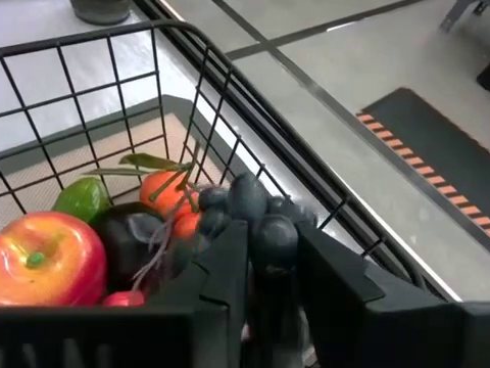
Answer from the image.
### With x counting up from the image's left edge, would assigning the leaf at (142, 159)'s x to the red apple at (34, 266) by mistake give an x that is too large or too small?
too large

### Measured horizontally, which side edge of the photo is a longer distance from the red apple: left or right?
right

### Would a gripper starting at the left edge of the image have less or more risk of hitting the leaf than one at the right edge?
more

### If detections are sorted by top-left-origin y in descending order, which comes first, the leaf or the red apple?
the red apple

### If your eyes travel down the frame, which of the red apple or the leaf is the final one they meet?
the red apple

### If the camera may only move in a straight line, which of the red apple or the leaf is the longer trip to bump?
the leaf

